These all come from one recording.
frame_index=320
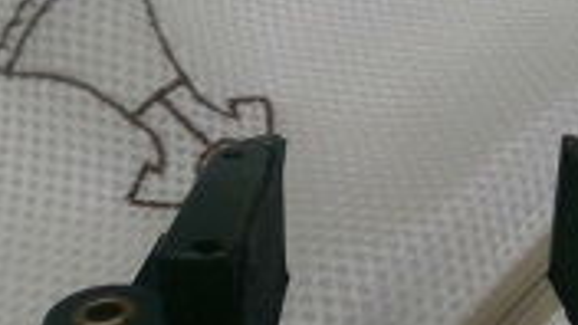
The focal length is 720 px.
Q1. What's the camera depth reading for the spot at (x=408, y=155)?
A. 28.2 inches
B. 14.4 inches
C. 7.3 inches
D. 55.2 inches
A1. C

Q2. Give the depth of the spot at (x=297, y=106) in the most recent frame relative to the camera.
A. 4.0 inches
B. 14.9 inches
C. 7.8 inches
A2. C

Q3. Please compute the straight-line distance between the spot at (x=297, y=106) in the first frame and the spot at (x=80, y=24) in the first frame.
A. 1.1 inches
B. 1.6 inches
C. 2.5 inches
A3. C

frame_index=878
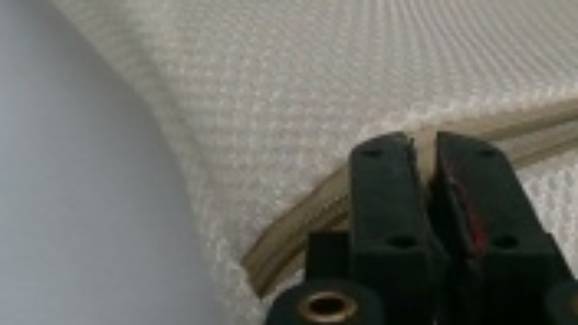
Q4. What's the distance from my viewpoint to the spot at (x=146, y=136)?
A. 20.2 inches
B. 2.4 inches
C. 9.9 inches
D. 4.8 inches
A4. C

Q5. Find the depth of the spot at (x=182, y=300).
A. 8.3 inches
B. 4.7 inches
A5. A

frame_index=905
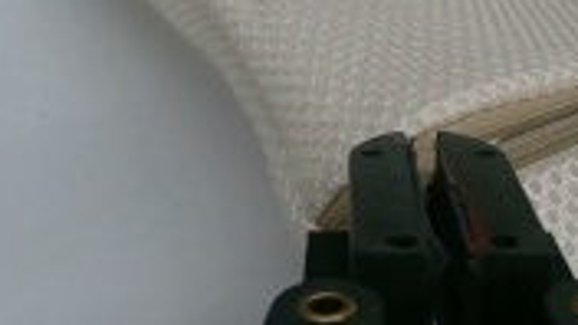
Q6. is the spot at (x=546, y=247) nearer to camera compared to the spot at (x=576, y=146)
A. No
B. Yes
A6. B

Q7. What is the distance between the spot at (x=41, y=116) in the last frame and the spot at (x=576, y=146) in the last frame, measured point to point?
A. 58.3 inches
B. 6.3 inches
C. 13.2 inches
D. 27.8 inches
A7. B

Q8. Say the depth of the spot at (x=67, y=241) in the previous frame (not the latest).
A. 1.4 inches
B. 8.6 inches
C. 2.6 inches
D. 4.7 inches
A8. B

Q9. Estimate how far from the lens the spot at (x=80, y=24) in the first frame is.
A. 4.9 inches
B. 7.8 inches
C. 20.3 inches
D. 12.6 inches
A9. B

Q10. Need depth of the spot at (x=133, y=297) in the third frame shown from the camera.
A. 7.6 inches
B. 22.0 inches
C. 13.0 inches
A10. A

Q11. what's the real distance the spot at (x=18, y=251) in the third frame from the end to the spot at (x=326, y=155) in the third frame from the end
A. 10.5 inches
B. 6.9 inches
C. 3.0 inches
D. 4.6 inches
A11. C

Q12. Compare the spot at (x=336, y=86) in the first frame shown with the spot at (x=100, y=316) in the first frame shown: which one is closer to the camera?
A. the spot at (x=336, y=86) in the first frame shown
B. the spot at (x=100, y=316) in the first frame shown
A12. B

